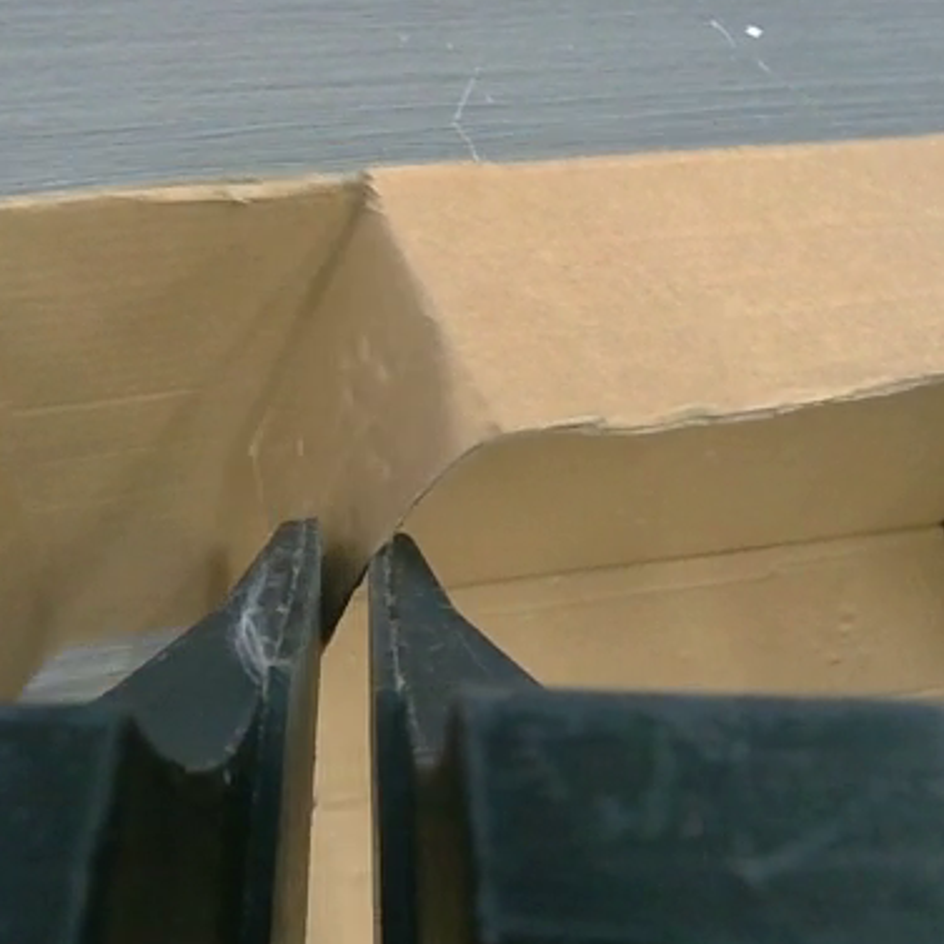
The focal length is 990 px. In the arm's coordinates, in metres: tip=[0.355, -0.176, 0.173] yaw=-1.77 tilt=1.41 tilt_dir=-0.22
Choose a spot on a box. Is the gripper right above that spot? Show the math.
Box: pixel (579, 411)
Where the gripper would land: (250, 755)
Offset right in the picture ≈ 0.028 m
Offset up in the picture ≈ 0.008 m
Picture right, in the arm's axes = (cos(yaw), sin(yaw)) = (cos(-1.77), sin(-1.77)) = (-0.198, -0.980)
Picture up, in the arm's axes = (-sin(yaw), cos(yaw)) = (0.980, -0.198)
Move = offset right · picture right + offset up · picture up = 0.028 · (-0.198, -0.980) + 0.008 · (0.980, -0.198) = (0.002, -0.029) m
New position = tip + move = (0.355, -0.176) + (0.002, -0.029) = (0.357, -0.205) m
Length of the move = √(0.002² + (-0.029)²) = 0.029 m
Lined up (within 0.02 m)? 0.029 ≥ 0.02, so no
